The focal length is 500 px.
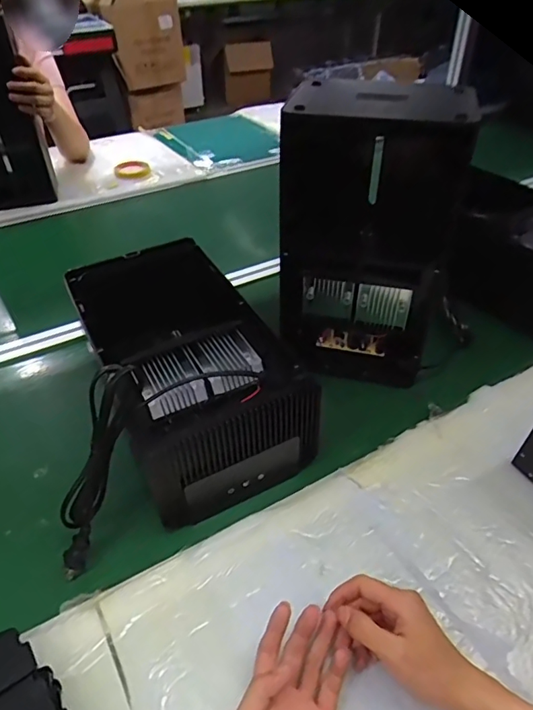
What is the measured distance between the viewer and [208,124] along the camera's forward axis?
1.647m

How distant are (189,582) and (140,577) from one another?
5.0 cm

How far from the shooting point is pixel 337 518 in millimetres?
535

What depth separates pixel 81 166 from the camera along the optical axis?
127.9 centimetres

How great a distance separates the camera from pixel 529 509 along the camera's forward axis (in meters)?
0.545

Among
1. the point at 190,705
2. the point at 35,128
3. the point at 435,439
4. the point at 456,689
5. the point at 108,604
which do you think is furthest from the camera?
the point at 35,128

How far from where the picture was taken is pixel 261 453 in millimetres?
545

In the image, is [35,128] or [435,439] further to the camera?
[35,128]

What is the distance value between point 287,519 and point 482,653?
21.2 cm

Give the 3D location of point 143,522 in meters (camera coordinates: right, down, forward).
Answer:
(-0.134, 0.181, 0.545)

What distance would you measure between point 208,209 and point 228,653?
848mm

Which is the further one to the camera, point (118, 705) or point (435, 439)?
point (435, 439)

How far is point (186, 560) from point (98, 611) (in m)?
0.092

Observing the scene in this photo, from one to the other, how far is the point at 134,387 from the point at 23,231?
2.363 feet

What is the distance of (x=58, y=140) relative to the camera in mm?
1275

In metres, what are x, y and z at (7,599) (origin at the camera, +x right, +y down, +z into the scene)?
(-0.287, 0.270, 0.555)

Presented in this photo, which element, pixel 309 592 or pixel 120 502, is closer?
pixel 309 592

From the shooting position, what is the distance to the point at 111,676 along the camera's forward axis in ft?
1.419

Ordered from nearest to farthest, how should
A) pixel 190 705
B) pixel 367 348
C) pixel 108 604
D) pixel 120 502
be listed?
pixel 190 705 < pixel 108 604 < pixel 120 502 < pixel 367 348

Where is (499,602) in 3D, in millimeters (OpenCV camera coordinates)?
(219, 234, 474)

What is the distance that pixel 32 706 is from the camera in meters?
0.385

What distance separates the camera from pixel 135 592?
485 millimetres

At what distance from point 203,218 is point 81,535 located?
2.463 ft
